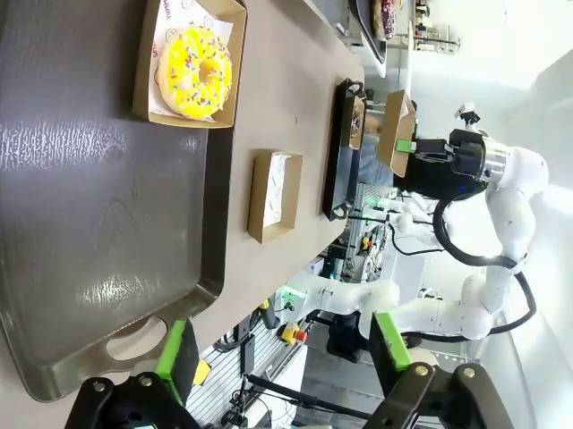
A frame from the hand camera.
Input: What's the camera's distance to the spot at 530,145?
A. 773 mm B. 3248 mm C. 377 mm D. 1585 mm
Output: B
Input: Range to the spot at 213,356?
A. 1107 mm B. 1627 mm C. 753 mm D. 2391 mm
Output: C
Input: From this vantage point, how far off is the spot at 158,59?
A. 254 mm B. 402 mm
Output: A
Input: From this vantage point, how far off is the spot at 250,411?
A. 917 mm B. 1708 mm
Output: A
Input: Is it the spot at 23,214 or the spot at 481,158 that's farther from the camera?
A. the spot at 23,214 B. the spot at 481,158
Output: B
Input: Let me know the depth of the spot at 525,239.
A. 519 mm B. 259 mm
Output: A
